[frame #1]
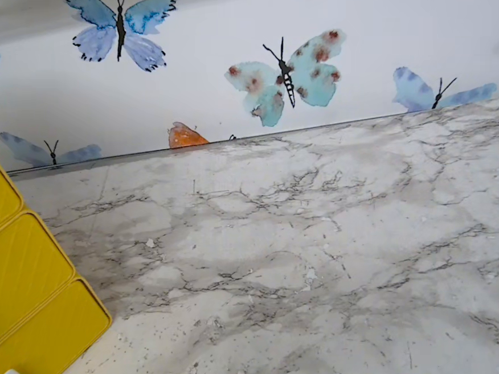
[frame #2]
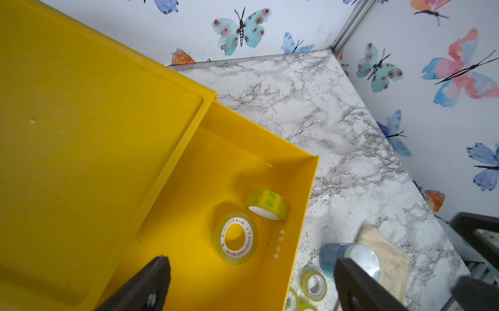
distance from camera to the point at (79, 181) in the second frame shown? 123 mm
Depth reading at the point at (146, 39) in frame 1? 471 mm
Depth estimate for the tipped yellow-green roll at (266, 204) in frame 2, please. 185 mm
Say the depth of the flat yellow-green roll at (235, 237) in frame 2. 196 mm
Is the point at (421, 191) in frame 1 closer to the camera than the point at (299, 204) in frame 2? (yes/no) No
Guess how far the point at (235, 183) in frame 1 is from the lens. 466 mm
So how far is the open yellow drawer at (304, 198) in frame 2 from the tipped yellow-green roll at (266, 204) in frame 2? 38 mm
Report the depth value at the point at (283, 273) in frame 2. 157 mm
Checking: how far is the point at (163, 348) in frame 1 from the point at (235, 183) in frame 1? 202 mm
